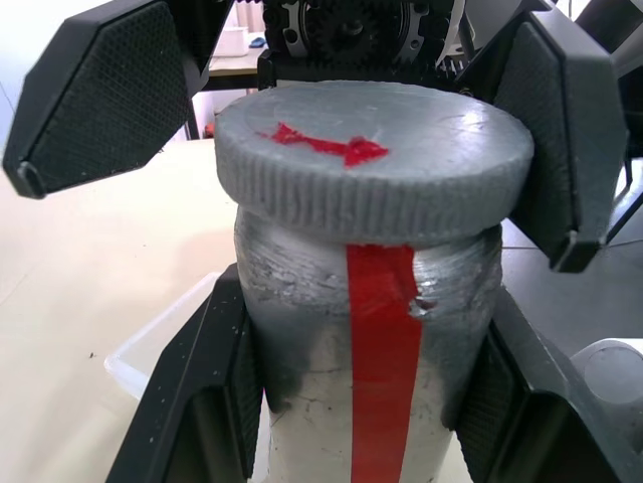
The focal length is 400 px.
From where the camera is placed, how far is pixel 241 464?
0.226 feet

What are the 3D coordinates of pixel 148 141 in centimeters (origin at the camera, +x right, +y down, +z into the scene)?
(-3.4, -2.0, 7.7)

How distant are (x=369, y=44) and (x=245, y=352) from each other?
96mm

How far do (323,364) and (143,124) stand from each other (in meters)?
0.055

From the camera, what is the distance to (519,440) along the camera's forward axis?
0.200ft

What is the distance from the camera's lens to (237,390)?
0.062 metres

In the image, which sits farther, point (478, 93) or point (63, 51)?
point (478, 93)

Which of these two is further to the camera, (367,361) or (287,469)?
(287,469)

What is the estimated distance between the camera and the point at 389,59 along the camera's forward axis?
0.122 m

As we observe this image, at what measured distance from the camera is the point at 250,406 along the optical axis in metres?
0.070

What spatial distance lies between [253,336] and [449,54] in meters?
0.104

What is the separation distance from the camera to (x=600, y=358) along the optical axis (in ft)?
1.137

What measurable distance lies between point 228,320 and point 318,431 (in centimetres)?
2.6

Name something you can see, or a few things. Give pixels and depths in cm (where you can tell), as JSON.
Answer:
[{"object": "box", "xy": [160, 337]}, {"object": "jar", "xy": [373, 333], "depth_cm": 5.8}, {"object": "lid", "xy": [375, 152], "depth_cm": 5.4}]

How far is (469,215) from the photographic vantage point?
0.053 metres

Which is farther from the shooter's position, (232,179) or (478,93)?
(478,93)

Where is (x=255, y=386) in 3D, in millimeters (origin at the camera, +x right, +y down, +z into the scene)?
(-12, 27, 73)

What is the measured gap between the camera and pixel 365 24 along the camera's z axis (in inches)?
4.50
